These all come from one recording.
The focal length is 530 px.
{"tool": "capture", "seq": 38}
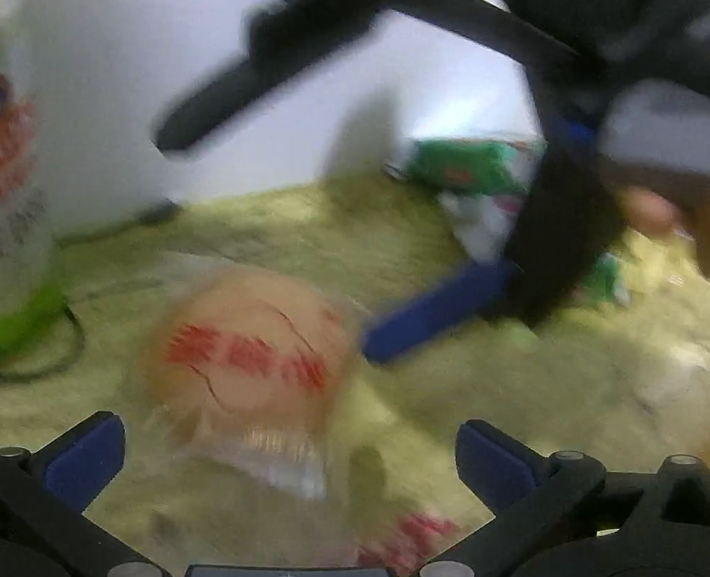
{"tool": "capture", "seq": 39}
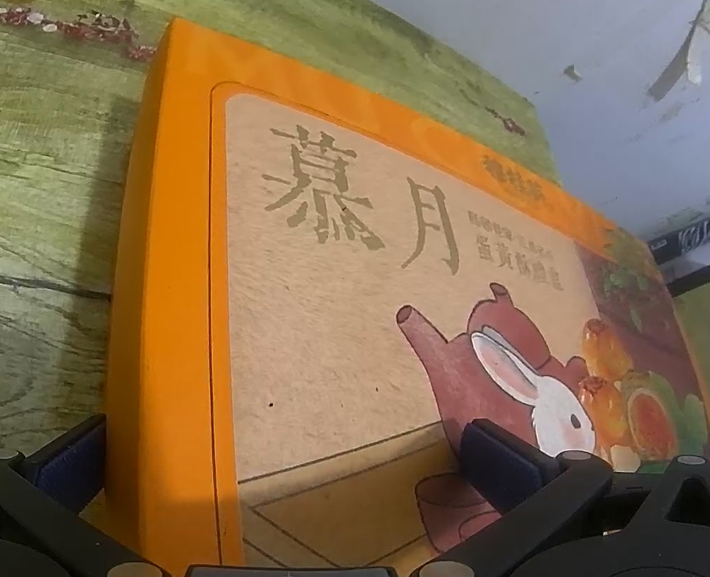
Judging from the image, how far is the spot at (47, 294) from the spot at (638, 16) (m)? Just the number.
0.594
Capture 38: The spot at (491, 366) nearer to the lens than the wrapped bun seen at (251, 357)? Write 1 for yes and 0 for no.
0
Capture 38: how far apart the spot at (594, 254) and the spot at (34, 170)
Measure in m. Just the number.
0.178
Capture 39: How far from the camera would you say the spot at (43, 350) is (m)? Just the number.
0.178
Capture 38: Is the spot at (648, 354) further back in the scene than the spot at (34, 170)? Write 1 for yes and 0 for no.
1
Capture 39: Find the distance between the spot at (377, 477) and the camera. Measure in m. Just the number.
0.137
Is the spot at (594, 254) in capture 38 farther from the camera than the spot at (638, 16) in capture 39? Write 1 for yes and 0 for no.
0
